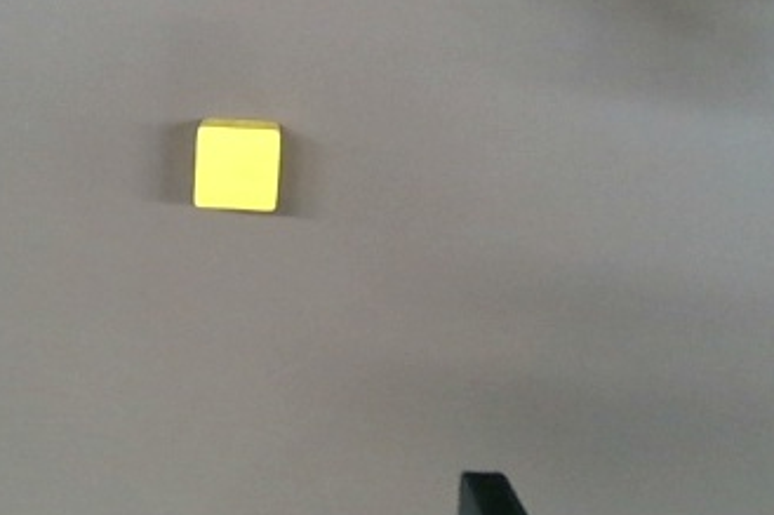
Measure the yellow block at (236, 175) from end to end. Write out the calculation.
Actual size ~ 5.4 cm
Endpoints: (234, 210), (240, 121)
Size in pixels = sqrt((240 - 234)**2 + (210 - 121)**2) = 89 px
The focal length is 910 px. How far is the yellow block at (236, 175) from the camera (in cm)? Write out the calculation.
Depth = focal length * actual size / size in pixels = 910 * 5.4 / 89 = 55.2 cm
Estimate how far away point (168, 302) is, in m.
0.61
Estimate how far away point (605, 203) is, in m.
0.60
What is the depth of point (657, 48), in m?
0.58
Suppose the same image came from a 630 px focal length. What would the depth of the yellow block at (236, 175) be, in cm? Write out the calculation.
Depth = focal length * actual size / size in pixels = 630 * 5.4 / 89 = 38.2 cm
